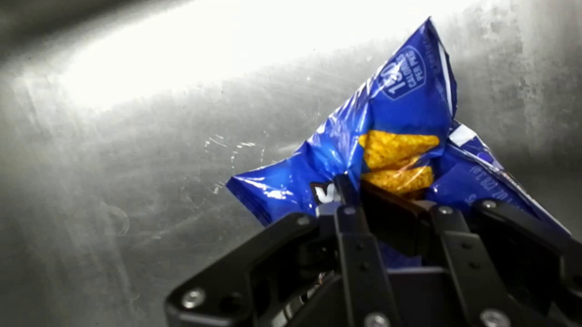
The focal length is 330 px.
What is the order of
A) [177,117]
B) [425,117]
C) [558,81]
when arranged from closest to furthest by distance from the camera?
[425,117] → [558,81] → [177,117]

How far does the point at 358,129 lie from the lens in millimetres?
148

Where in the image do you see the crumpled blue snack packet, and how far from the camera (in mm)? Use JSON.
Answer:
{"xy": [384, 120], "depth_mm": 149}

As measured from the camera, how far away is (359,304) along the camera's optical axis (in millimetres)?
74

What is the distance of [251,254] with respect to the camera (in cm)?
10.1

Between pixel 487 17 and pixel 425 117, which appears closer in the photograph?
pixel 425 117

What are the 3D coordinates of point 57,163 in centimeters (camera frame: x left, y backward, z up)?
(17.8, -25.0, -0.3)

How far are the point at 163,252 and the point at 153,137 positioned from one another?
3.47 inches

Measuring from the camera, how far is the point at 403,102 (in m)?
0.146

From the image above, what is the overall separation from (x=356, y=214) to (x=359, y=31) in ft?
0.405

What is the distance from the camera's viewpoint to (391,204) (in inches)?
5.24

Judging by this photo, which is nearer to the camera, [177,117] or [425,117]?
[425,117]

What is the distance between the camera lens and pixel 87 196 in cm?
25.4

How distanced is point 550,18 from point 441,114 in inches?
3.36

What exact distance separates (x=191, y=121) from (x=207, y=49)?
4.9 centimetres

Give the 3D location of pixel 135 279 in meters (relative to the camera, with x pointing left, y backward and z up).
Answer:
(0.125, -0.261, -0.094)

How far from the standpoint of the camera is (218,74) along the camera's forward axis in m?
0.216

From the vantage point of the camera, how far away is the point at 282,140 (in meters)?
0.217
